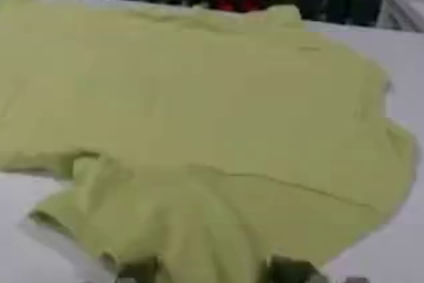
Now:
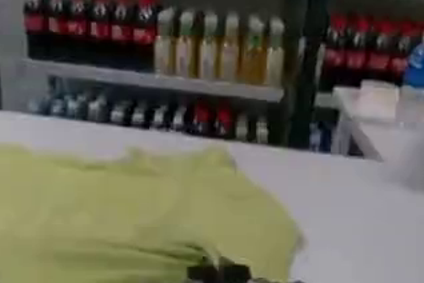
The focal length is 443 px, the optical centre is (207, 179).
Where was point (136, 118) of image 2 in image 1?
hidden
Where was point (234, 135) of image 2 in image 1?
hidden
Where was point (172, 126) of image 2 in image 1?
hidden
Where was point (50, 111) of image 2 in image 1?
hidden
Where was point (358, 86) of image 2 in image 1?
out of view
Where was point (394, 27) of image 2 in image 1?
out of view
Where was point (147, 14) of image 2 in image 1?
out of view
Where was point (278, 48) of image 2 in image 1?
out of view
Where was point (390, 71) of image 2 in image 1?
out of view
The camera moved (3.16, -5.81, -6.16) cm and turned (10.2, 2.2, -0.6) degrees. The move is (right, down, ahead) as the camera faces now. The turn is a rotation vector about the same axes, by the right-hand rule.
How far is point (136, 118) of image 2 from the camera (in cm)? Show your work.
Same point in image 1: hidden, so can't triangulate
Depth by eye: about 153.3 cm
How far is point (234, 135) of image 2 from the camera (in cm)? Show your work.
Same point in image 1: hidden, so can't triangulate
Depth by eye: about 153.3 cm
